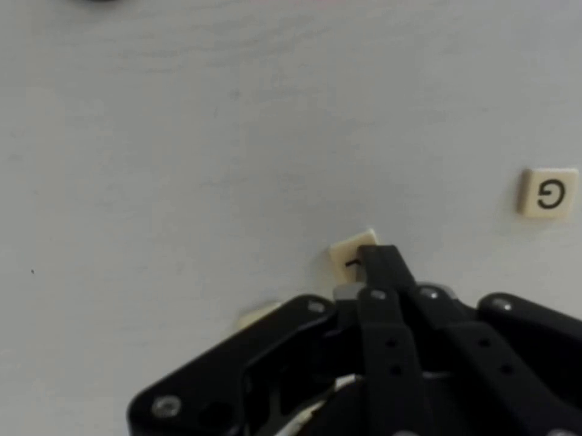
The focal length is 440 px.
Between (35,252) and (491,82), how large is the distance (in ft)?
0.578

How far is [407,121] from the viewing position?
0.519ft

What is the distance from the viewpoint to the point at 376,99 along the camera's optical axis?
15.6 centimetres

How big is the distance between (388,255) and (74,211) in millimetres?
114

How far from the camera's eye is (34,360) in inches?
7.13

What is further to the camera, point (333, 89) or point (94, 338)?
point (94, 338)

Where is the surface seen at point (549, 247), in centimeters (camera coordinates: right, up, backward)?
(10.3, -1.2, -17.6)

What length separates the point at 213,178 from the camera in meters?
0.162

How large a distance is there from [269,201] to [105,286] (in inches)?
2.81

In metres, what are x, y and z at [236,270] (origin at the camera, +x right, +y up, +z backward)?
(-0.021, -0.020, -0.173)

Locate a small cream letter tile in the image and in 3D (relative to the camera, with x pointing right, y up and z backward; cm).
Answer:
[342, 255], at (2.0, -1.5, -17.2)

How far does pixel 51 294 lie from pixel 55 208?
0.035 m

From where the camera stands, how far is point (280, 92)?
0.504ft

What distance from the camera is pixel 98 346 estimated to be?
18.0 centimetres

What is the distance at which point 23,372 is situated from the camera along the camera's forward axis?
183mm

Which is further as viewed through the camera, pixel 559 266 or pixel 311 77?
pixel 559 266

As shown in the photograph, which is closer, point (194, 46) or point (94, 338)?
point (194, 46)

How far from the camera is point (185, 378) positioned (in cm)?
9.3
